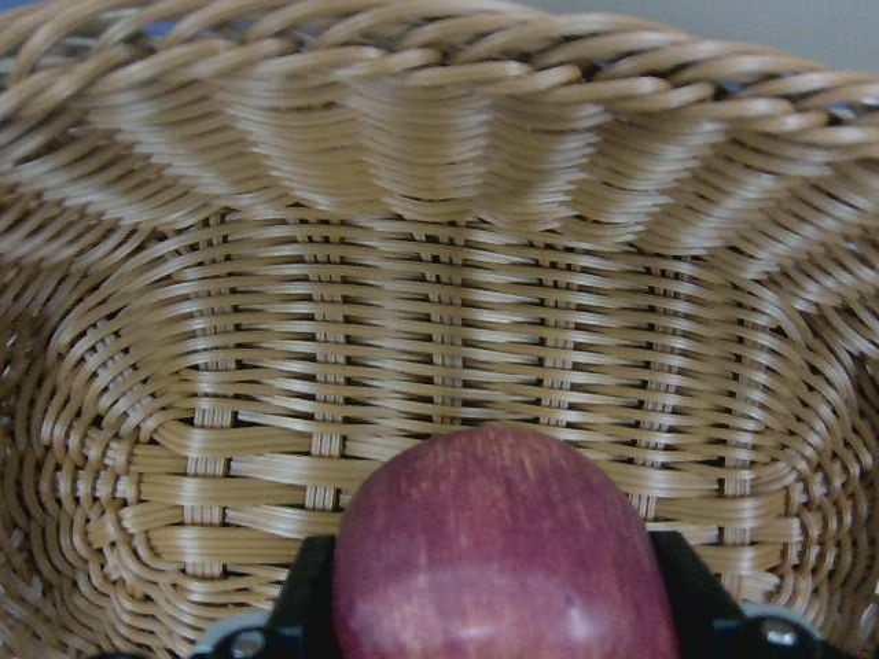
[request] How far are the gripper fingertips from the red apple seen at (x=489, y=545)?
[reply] 4 centimeters
